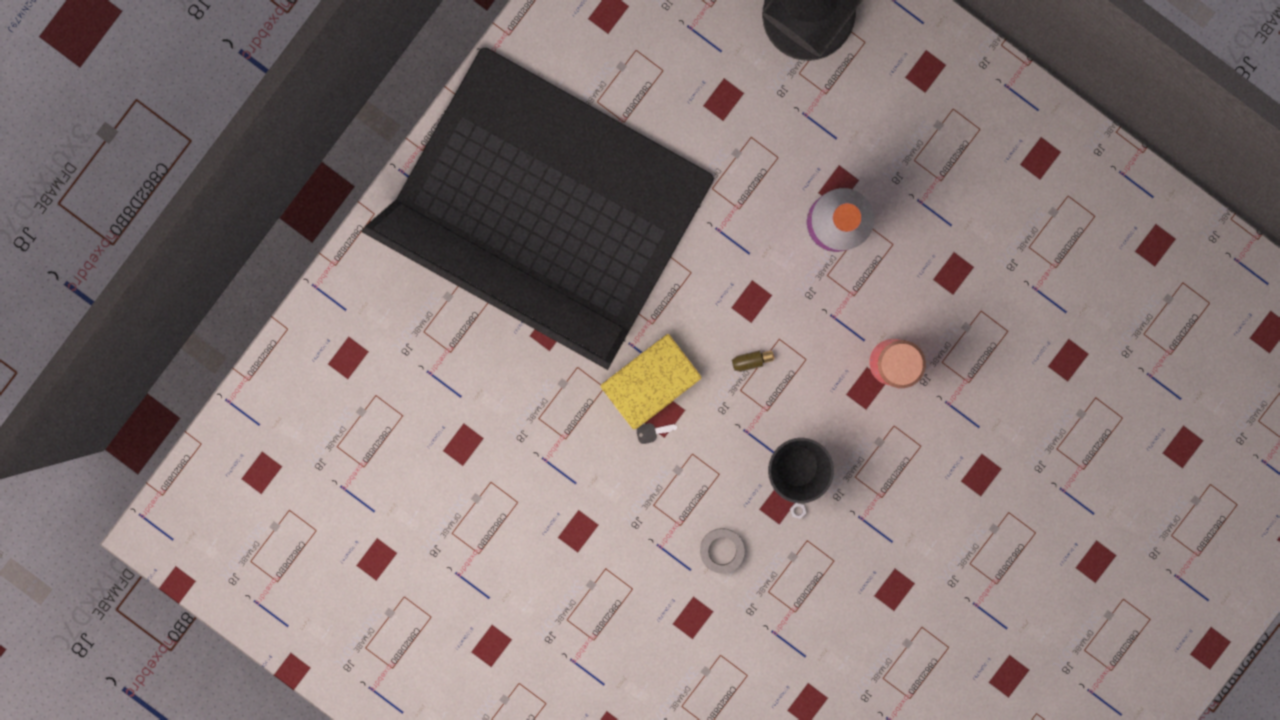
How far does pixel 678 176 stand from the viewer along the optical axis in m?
3.630

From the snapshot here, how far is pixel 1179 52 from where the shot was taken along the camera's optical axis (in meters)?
3.042

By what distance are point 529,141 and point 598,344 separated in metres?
0.275

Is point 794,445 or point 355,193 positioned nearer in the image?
point 794,445

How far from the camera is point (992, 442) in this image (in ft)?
11.966

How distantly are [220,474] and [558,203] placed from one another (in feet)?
1.615

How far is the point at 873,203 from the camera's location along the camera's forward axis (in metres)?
3.643

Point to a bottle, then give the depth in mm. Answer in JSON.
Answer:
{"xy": [840, 220], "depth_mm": 3438}

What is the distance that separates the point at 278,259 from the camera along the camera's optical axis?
4.359m

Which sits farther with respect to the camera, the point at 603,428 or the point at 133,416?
the point at 133,416

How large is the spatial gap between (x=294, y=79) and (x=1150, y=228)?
0.982 metres

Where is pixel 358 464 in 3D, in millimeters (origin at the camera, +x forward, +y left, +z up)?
(3648, 320, -119)

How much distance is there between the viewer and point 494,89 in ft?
11.904

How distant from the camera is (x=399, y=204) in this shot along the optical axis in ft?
11.869

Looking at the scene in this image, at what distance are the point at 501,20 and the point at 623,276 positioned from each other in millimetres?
322

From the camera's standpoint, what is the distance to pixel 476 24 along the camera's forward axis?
435.4 cm

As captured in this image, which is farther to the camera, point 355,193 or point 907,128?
point 355,193

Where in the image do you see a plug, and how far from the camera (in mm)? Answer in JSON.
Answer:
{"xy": [751, 360], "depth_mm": 3626}

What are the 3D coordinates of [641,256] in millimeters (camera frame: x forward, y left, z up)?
(3632, -2, 117)
